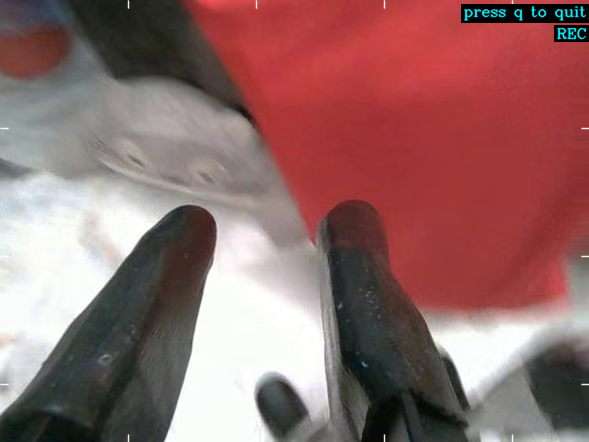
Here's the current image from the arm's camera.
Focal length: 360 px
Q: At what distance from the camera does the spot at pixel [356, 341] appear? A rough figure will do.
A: 0.05 m.
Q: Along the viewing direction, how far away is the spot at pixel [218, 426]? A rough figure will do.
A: 0.58 m.
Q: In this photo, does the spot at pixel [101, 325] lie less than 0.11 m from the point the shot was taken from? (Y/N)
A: Y.
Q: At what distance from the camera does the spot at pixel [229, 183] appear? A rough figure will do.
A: 0.62 m.
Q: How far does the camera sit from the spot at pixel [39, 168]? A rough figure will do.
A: 0.78 m.
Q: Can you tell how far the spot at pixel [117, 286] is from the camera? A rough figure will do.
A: 0.06 m.
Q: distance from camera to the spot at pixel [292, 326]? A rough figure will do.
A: 0.66 m.
